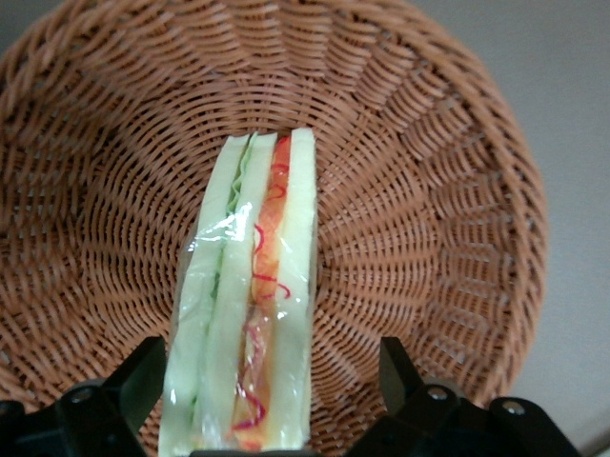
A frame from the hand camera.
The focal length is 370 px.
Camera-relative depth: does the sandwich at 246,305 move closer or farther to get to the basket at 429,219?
farther

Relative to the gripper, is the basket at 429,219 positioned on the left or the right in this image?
right

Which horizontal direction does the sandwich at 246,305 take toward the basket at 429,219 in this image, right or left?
right

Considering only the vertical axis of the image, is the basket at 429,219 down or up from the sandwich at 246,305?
up

